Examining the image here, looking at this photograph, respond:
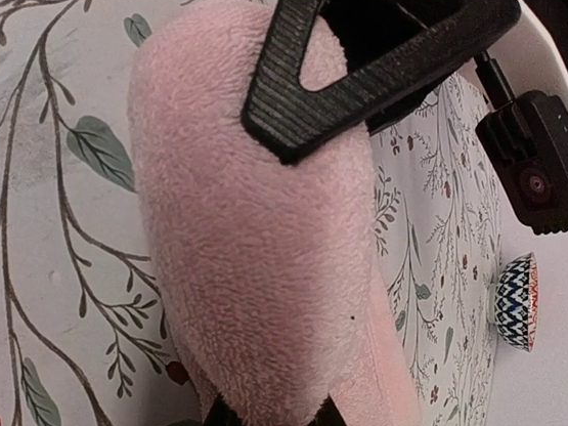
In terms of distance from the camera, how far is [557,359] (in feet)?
1.07

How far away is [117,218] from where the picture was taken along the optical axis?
0.10 metres

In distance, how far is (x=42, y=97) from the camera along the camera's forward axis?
0.264ft

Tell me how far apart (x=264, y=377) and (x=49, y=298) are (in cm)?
6.1

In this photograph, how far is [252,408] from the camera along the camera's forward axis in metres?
0.07

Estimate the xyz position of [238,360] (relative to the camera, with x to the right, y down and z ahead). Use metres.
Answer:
(-0.009, 0.031, 0.069)

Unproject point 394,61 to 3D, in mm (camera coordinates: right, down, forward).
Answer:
(23, -32, 66)

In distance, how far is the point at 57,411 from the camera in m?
0.07

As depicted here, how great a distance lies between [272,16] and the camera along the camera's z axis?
6.6 cm

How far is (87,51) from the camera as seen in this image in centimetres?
9.0

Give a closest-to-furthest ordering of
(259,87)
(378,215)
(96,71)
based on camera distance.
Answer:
1. (259,87)
2. (96,71)
3. (378,215)

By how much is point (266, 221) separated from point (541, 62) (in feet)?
0.36

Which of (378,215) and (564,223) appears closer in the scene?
(564,223)

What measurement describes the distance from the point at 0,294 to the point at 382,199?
0.611 ft

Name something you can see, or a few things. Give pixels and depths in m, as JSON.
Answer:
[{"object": "pink towel", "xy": [248, 236], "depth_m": 0.070}]

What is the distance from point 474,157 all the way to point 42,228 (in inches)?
16.21

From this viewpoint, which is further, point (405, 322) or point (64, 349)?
point (405, 322)

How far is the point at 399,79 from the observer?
2.62 inches
